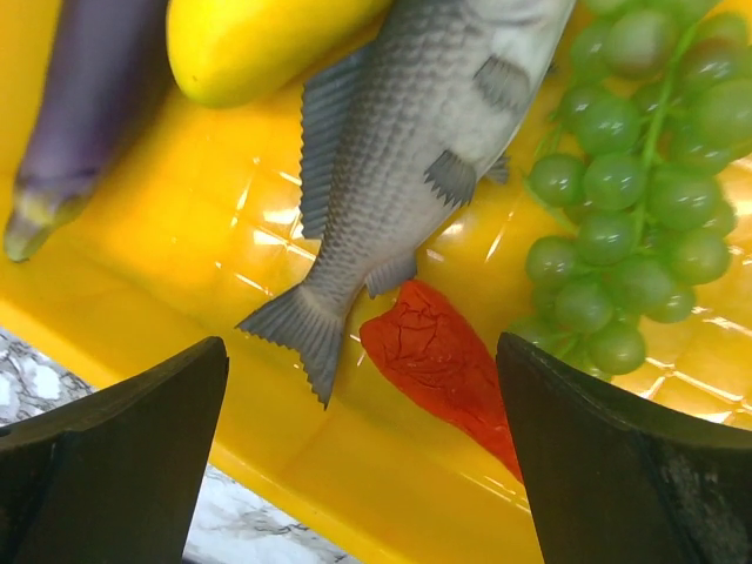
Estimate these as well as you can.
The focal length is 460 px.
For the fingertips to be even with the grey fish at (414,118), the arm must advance 5.9 centimeters.
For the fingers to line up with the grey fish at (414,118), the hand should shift 1.8 centimeters to the right.
